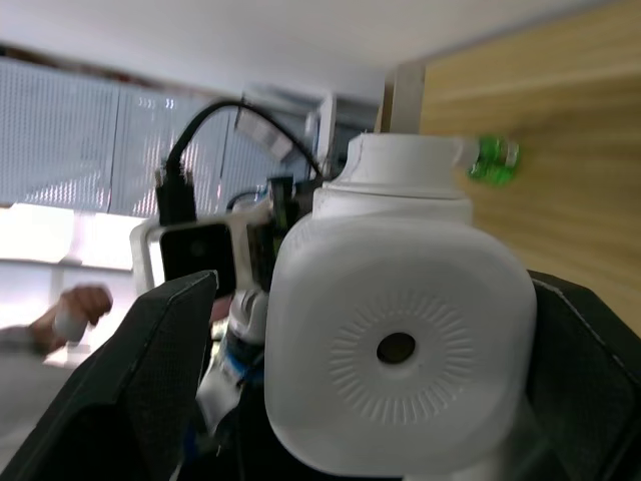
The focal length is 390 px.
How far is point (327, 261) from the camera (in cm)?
7.8
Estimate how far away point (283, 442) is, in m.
0.09
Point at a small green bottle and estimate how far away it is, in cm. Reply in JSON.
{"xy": [499, 154], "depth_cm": 33.4}
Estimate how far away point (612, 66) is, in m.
0.26
